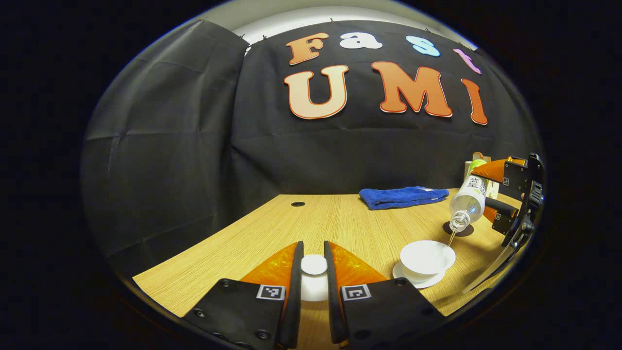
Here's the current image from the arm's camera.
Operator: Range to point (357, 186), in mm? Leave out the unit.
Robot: 693
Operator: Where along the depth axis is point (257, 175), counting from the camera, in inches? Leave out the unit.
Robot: 31.8
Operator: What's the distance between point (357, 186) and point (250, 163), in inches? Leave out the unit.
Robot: 22.4
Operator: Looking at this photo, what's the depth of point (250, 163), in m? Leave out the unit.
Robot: 0.793
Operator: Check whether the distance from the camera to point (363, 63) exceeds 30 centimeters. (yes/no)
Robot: yes
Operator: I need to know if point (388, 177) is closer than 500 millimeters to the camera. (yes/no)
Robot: no
